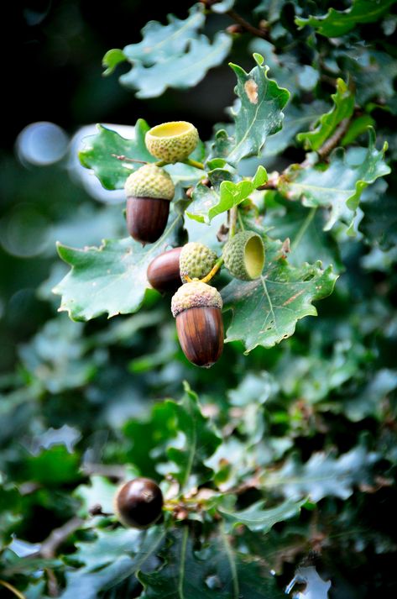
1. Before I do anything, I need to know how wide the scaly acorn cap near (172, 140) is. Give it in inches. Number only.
0.7
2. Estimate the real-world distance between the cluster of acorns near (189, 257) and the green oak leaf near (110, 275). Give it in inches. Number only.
1.8
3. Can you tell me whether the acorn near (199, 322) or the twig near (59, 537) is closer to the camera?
acorn
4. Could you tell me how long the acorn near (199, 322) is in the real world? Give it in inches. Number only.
1.0
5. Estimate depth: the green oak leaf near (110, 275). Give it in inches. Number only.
14.3
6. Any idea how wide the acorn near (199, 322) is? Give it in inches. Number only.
0.5
